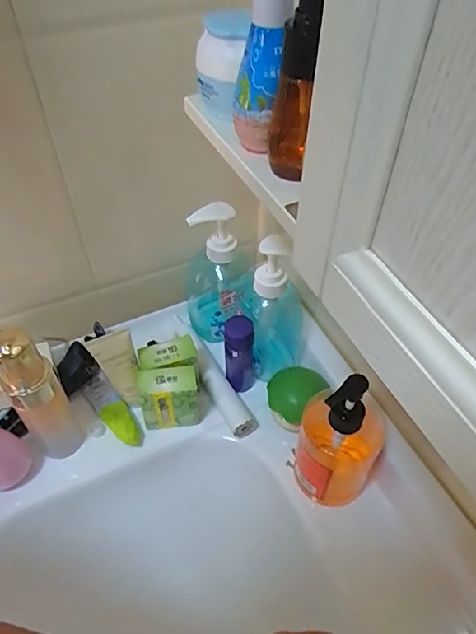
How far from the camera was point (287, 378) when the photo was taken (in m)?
0.531

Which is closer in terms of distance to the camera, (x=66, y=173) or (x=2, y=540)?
(x=2, y=540)

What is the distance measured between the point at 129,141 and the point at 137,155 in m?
0.028

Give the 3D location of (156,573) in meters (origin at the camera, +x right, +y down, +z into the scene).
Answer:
(-0.082, 0.260, 0.486)

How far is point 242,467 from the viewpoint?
517mm

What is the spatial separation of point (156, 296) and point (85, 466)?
0.262 metres

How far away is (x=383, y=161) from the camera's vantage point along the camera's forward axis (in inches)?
7.42

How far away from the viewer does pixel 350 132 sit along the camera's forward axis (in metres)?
0.194

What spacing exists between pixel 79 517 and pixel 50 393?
0.475ft

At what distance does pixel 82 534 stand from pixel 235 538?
0.512 ft

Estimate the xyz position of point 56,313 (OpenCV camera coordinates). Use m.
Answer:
(-0.232, -0.005, 0.613)

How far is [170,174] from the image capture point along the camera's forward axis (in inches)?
23.64

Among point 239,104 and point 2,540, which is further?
point 2,540

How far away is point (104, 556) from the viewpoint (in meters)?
0.485

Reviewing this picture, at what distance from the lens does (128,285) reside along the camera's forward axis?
2.080 ft

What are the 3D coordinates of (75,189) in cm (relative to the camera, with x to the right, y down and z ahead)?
(-19.4, -15.2, 57.5)

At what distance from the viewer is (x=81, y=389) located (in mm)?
558

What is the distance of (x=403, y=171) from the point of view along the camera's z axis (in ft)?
0.606

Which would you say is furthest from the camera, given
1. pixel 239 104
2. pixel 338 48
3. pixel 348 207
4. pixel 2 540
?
pixel 2 540

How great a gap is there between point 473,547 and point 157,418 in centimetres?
32.6

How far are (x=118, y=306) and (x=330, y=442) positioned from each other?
358mm

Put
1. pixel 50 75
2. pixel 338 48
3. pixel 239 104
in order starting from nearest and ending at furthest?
1. pixel 338 48
2. pixel 239 104
3. pixel 50 75

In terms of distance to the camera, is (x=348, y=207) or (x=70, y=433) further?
(x=70, y=433)
